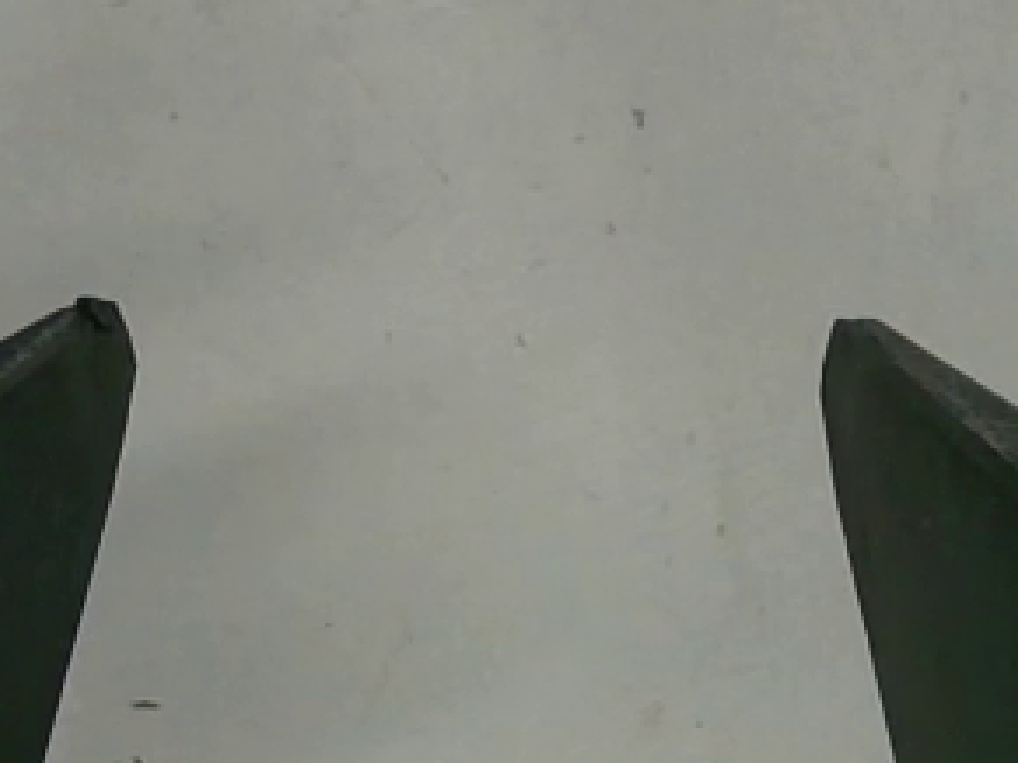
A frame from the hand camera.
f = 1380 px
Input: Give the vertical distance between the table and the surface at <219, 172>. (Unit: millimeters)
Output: It's 0 millimetres up.
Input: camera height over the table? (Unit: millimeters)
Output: The camera is at 288 millimetres.
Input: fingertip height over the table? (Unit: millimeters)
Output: I'd estimate 159 millimetres.
